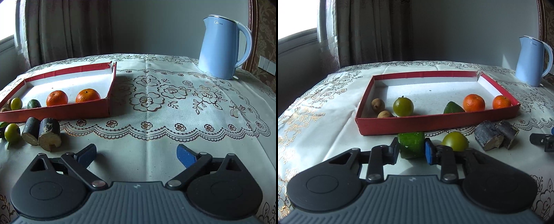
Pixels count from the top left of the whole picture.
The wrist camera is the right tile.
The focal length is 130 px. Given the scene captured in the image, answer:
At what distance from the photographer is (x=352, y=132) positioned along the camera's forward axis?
194 millimetres

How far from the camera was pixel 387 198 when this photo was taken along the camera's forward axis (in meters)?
0.05

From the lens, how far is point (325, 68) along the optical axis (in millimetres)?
618

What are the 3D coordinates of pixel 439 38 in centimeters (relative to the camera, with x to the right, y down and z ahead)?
(25.6, -67.2, 108.0)

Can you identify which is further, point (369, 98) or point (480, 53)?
point (480, 53)

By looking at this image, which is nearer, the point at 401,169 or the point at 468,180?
the point at 468,180

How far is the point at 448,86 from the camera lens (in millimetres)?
330

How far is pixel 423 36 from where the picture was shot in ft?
3.71

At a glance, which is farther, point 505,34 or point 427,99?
point 505,34

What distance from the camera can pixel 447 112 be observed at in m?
0.20

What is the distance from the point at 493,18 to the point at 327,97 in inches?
51.08

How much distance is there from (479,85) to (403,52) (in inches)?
39.54

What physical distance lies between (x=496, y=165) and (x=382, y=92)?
28.3 cm

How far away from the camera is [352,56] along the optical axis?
2.153 feet

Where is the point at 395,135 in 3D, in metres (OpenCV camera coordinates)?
(-0.025, 0.040, 0.188)

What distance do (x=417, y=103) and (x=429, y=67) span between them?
278mm

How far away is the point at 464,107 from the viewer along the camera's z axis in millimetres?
225
